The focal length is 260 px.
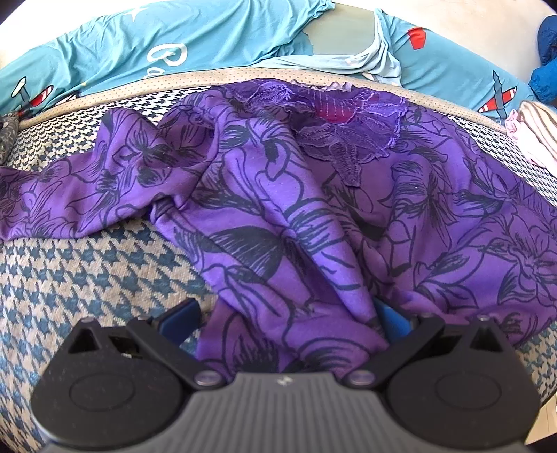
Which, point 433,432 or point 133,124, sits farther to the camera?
point 133,124

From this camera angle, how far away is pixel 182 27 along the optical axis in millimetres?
306

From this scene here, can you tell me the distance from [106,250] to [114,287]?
37 millimetres

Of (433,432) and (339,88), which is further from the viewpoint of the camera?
(339,88)

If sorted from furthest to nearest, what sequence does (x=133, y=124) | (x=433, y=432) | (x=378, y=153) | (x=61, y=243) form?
(x=378, y=153) > (x=133, y=124) > (x=61, y=243) > (x=433, y=432)

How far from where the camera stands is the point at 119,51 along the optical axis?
295 mm

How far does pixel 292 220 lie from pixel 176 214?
0.273 ft

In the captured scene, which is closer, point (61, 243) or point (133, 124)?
point (61, 243)

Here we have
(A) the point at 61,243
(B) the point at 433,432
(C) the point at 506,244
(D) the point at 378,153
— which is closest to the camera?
(B) the point at 433,432

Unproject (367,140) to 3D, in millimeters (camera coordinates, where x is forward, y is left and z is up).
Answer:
(273, -96, 115)

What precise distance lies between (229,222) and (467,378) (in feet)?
0.520

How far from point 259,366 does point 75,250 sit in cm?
17.5

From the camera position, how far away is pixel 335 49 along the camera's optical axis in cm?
36.5

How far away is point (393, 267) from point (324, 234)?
6.2cm

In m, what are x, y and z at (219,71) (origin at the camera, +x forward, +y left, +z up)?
(0.358, 0.108, 0.281)

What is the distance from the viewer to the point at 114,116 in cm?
19.6

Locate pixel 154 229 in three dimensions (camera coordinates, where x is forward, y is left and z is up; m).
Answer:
(0.189, 0.103, 0.009)

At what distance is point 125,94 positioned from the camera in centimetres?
33.4

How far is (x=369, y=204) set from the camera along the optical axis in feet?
0.716

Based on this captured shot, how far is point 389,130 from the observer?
287mm

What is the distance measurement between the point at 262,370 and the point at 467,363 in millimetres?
104

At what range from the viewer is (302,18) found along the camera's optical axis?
31.9 cm

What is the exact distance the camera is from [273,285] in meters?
0.147
